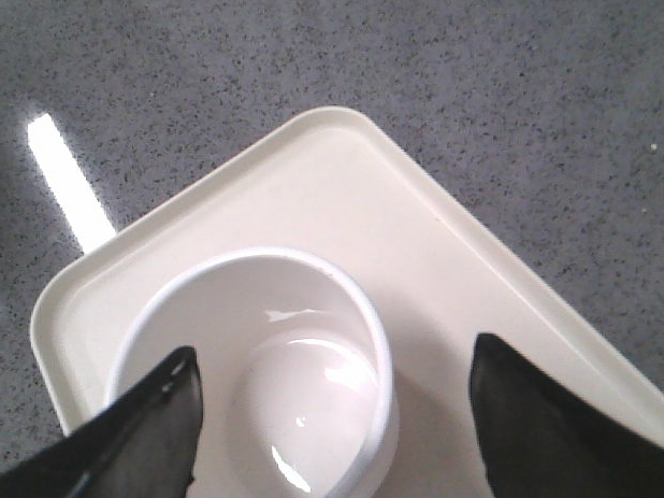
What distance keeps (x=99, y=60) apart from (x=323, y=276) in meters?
0.306

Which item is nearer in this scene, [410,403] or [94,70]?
[410,403]

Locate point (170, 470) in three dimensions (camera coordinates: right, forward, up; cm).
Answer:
(-2.8, 9.4, -3.8)

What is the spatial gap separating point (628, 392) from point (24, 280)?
324mm

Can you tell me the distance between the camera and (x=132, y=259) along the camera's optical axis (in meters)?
0.307

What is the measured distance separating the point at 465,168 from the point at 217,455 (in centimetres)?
19.6

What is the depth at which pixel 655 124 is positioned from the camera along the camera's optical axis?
291mm

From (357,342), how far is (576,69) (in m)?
0.211

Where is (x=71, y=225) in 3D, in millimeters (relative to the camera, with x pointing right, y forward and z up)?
(-162, 330, 15)

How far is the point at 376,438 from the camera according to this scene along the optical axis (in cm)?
16.0

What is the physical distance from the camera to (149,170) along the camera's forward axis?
33.9 cm

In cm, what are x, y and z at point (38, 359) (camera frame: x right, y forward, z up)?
(-15.1, 27.5, -5.7)

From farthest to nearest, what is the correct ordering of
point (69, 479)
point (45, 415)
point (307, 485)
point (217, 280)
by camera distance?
1. point (45, 415)
2. point (307, 485)
3. point (217, 280)
4. point (69, 479)

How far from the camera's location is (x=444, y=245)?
27.6 cm

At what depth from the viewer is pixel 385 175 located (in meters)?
0.302

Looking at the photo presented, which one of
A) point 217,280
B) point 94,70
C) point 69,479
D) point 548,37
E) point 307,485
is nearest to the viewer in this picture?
point 69,479

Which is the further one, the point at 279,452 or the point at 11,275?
the point at 11,275

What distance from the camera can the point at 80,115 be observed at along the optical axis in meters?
0.373

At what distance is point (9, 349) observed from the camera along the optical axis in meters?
0.299

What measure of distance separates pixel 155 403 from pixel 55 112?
0.357 meters

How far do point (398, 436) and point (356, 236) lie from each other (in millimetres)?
105

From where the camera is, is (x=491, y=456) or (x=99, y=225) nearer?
(x=491, y=456)

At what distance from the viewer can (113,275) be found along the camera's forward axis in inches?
12.01
